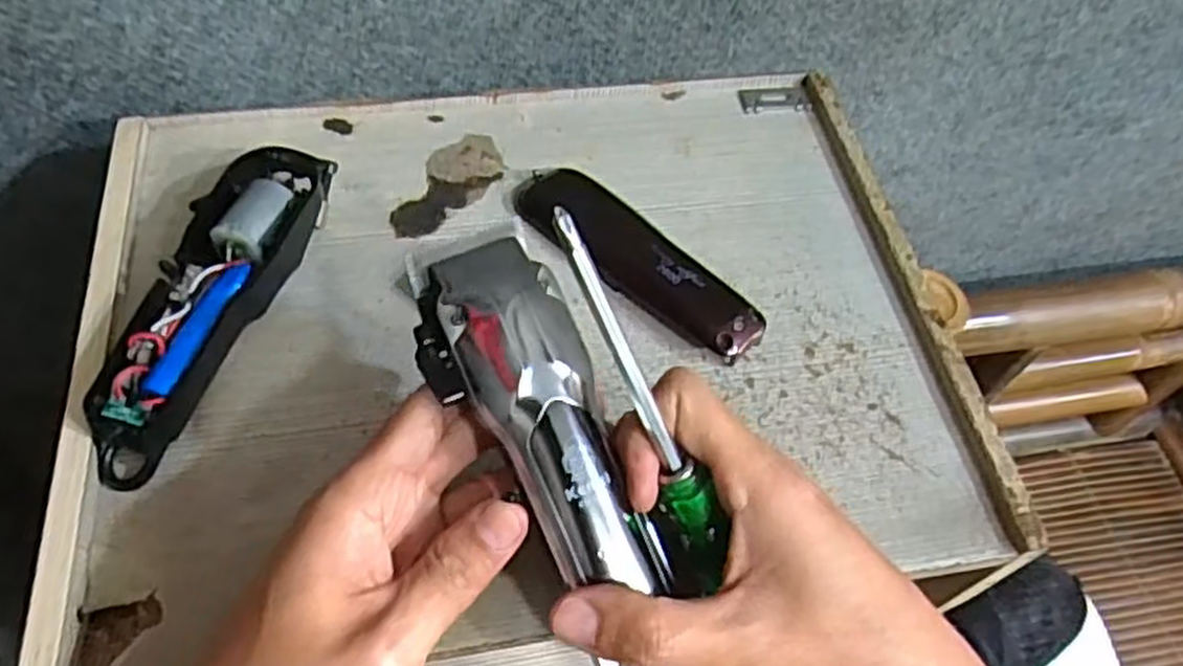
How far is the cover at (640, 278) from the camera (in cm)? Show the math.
Edge pixels: (530, 178), (751, 347)
True size ≈ 14.0 cm
Size in pixels = sqrt((751 - 530)^2 + (347 - 178)^2) = 278 px
Focal length ≈ 830 px
Depth = focal length * true size / size in pixels = 830 * 14.0 / 278 = 41.8 cm
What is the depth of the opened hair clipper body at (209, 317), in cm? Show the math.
Edge pixels: (292, 149), (105, 486)
True size ≈ 17.5 cm
Size in pixels = sqrt((292 - 105)^2 + (486 - 149)^2) = 385 px
Depth = focal length * true size / size in pixels = 830 * 17.5 / 385 = 37.7 cm
